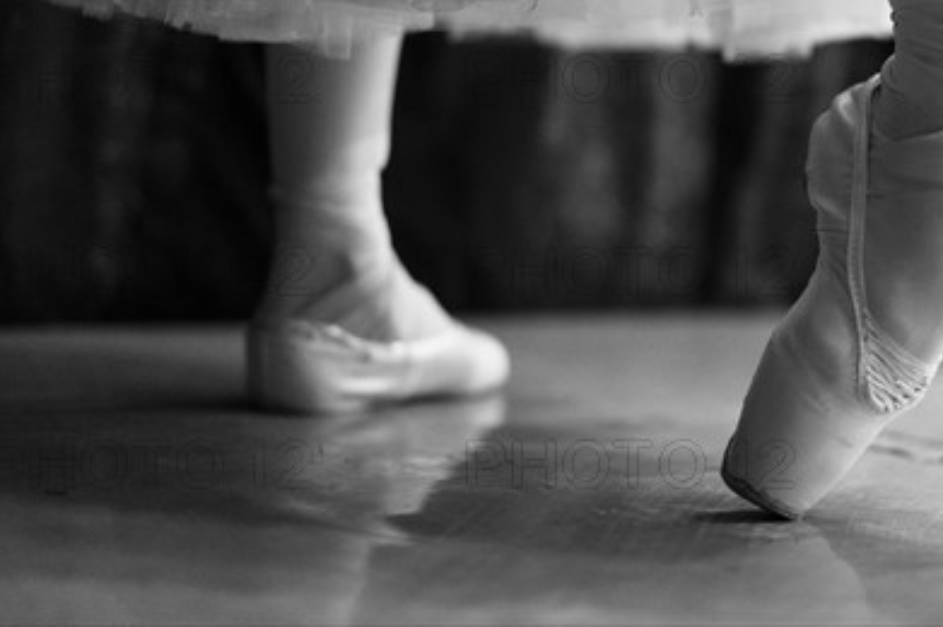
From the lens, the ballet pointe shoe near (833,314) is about 4.5 feet away.
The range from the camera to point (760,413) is 4.6 feet.
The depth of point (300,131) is 5.7 feet.
